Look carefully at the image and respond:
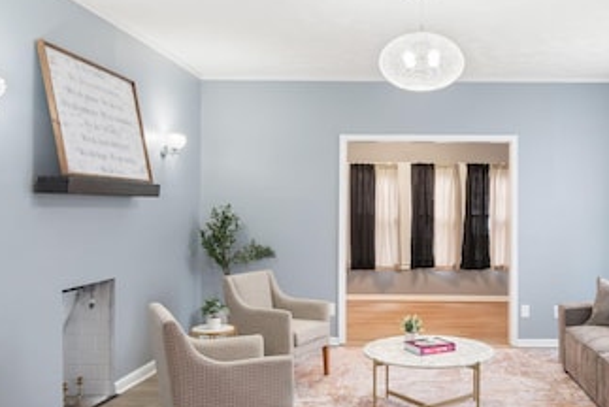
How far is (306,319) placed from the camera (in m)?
5.37

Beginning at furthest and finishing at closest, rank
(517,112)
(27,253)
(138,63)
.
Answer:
(517,112)
(138,63)
(27,253)

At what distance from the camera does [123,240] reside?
4.92 meters

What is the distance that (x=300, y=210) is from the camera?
649 cm

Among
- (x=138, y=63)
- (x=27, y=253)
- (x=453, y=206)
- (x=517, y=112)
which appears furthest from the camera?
(x=453, y=206)

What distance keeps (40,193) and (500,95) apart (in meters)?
4.21

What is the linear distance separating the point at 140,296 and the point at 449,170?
546 centimetres

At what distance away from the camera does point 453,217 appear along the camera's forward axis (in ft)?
30.7

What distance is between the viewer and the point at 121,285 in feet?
16.1

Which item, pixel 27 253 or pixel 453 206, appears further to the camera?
pixel 453 206

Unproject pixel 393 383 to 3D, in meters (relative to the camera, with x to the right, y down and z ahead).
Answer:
(0.69, 1.39, 4.90)

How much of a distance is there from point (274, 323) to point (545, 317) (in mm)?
2917

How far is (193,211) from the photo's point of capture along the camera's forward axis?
6415 mm

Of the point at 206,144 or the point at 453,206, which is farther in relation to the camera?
the point at 453,206

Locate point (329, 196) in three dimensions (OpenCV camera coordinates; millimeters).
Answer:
(263, -62, 6441)

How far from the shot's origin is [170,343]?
3.17 metres

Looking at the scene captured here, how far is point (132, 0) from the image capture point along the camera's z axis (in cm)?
438

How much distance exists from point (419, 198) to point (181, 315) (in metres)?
4.47

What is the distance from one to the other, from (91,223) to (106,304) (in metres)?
0.69

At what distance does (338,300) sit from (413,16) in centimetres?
306

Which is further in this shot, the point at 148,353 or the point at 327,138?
the point at 327,138

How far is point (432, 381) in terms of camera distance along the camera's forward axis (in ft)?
16.0

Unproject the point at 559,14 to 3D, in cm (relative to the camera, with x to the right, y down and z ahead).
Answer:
(170, -127, 415)
